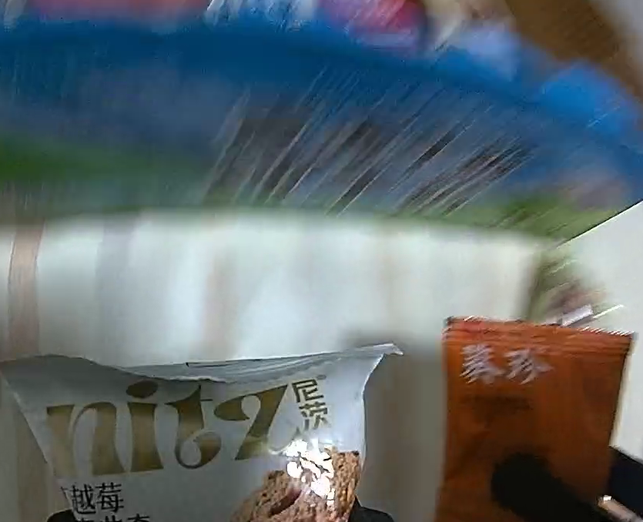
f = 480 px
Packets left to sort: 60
Question: Check: the spot at (181, 438) nearer than 20 centimetres to camera? Reply YES or NO.
Answer: YES.

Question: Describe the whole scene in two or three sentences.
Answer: Two snack packets, one silvery white with gold lettering and one orange-brown, are at the bottom of the view on a pale, faintly striped surface. Dark gripper parts show at the lower edge. Across the top is a motion-blurred blue shape with green along its lower edge and colourful items behind it.

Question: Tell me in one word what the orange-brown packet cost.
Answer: Unknown.

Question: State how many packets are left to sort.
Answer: 60 packets.

Question: Distance between the silver cookie packet at (195, 486) and the spot at (137, 458) please
Give it in cm. No need to be exact. Write numbers in words.
Answer: One centimetre.

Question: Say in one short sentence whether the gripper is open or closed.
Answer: The gripper looks open, with its dark tips apart.

Question: distance camera the silver cookie packet at (195, 486)
Give it in cm. No need to be exact. Write numbers in words.
Answer: Eight centimetres.

